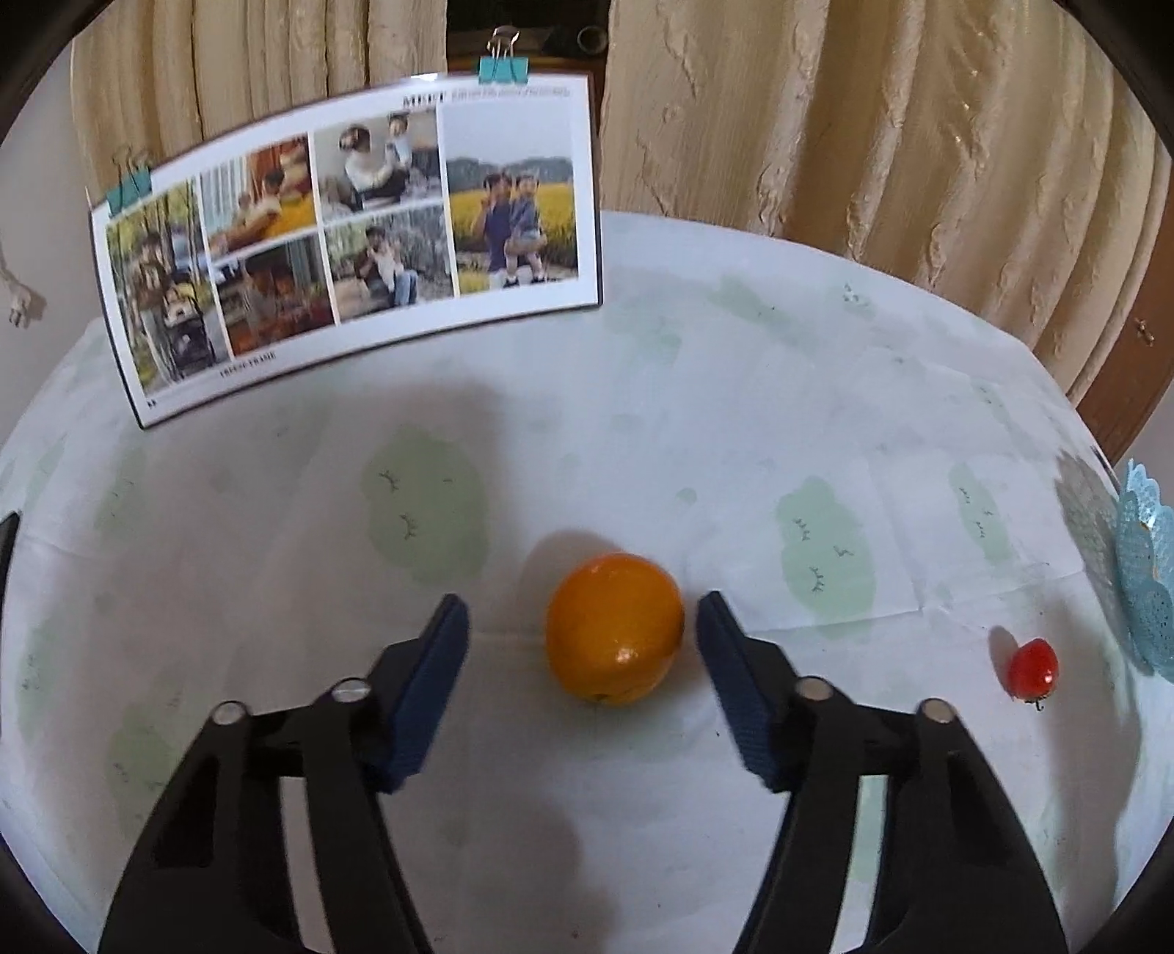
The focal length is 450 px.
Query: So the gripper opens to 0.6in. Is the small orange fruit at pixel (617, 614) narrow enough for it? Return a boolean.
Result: false
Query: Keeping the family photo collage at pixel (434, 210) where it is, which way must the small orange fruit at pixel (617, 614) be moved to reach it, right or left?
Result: left
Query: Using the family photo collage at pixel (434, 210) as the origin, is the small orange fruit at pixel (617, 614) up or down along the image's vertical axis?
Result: down
